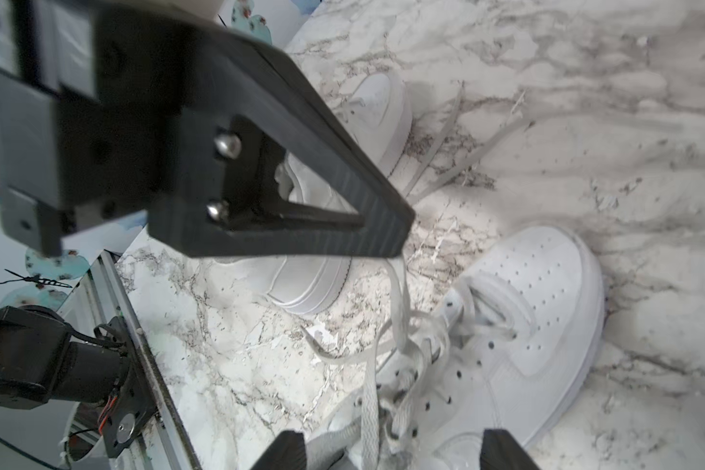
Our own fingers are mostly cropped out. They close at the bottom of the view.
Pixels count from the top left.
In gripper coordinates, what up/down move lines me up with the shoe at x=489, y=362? 0.040 m down
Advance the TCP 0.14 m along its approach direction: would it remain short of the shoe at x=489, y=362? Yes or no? No
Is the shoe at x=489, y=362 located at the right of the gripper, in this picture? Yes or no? Yes
